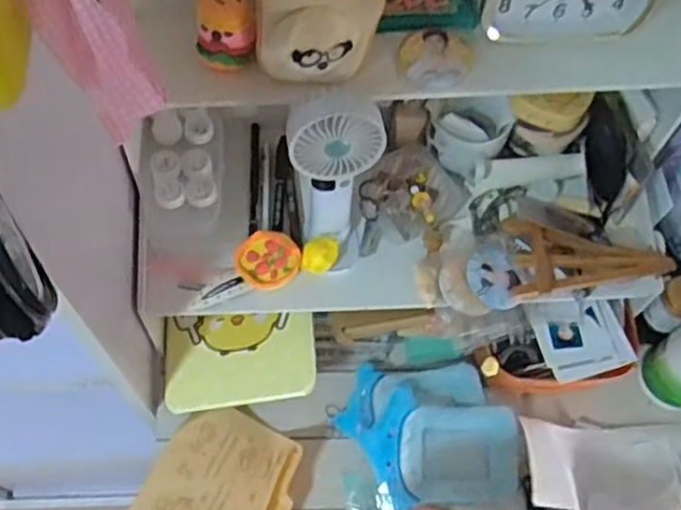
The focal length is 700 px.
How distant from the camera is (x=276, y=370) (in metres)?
0.644

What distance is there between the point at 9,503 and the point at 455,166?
1029mm

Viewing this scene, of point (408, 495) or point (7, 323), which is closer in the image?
point (7, 323)

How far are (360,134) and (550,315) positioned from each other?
25.2 centimetres

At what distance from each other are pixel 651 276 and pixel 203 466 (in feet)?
1.439

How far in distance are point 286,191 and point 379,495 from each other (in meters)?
0.297

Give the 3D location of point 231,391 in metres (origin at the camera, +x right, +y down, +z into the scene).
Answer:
(-0.103, 0.129, 0.649)

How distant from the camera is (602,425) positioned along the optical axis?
69.2 cm

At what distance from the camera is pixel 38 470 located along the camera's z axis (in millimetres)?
1207

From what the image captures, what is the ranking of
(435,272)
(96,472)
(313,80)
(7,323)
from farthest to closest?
(96,472)
(435,272)
(313,80)
(7,323)

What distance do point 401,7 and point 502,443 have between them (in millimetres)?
396

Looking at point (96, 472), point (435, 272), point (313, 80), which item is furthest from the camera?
point (96, 472)

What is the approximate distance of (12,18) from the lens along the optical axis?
245 millimetres

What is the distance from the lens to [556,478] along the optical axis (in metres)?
0.644

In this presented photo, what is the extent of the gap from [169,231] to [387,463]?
0.293 meters

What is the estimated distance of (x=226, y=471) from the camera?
2.129ft

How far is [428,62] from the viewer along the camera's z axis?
56.2cm

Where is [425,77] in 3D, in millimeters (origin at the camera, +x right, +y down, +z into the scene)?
(64, -136, 553)

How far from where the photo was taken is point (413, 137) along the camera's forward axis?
67.4 centimetres

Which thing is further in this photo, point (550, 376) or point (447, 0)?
point (550, 376)

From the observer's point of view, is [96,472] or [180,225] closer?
[180,225]

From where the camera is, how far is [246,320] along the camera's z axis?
2.212ft

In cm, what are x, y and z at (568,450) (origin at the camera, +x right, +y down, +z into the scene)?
(21.2, 18.3, 66.1)
